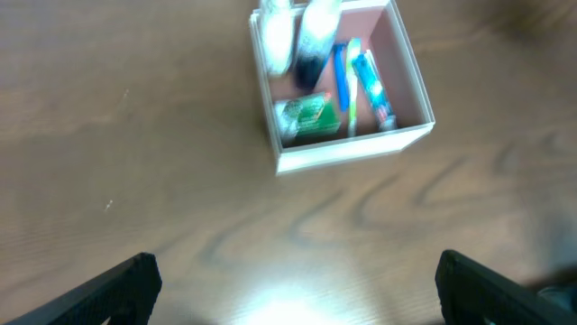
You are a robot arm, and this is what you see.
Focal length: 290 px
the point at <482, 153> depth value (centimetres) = 44.1
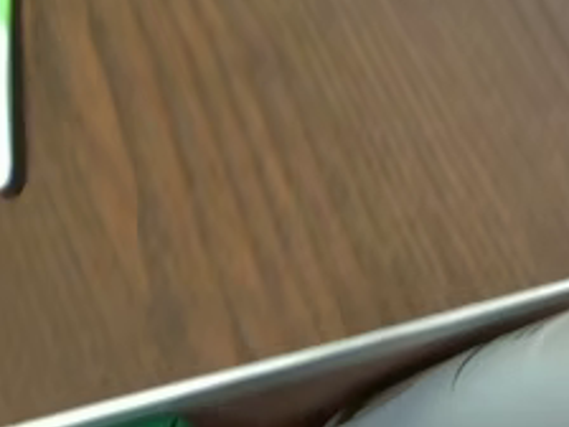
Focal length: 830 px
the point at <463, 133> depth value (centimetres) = 29.6
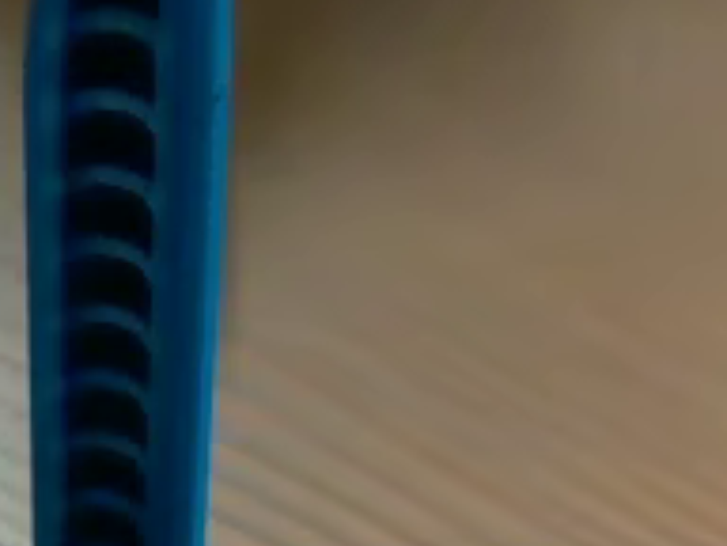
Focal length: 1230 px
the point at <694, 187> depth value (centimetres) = 14.7
